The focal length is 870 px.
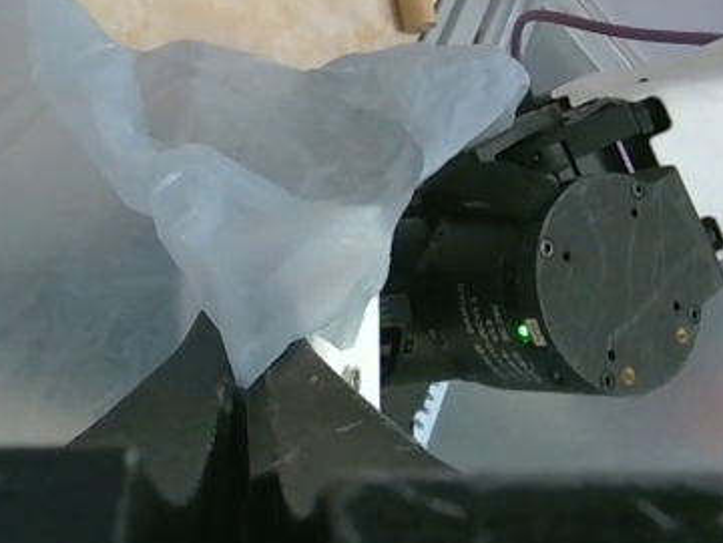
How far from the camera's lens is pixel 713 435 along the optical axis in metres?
0.820

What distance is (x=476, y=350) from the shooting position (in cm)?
23.9

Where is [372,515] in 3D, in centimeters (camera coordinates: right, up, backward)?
(0.0, -0.9, -3.5)

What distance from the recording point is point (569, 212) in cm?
22.4

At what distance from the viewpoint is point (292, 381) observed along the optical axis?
0.341 feet

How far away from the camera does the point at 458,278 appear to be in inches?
9.47

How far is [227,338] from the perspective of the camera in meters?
0.115

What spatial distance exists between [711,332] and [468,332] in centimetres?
67.5

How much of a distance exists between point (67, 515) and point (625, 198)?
0.223 metres

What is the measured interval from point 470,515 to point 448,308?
211 mm

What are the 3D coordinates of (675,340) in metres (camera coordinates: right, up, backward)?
(0.079, -0.017, -0.236)

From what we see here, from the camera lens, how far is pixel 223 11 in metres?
0.531

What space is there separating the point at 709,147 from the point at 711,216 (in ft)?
0.077

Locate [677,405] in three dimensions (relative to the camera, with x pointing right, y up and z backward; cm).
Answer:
(26.3, -11.0, -78.7)

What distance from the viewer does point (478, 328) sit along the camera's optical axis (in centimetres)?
23.3

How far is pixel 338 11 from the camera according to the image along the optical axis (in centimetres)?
60.0
